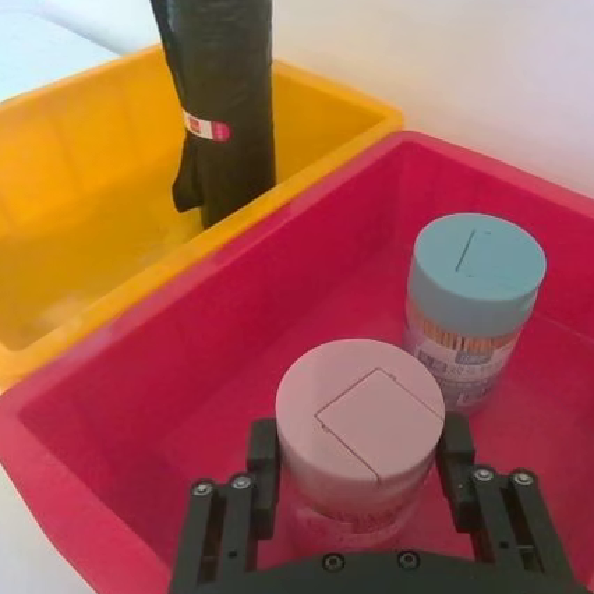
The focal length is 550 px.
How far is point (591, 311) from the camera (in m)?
0.270
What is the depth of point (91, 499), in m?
0.153
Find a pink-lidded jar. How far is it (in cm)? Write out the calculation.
Pixel: (359, 419)
Edge pixels: (282, 449), (437, 438)
Span in the image = sqrt((437 - 282)^2 + (449 - 438)^2) = 155 px
Physical span ≈ 4.4 cm
Distance from the camera = focal length * physical span / span in the image = 550 * 4.4 / 155 = 15.6 cm
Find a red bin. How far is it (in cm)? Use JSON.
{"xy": [57, 419], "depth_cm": 18.5}
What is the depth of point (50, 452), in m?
0.162
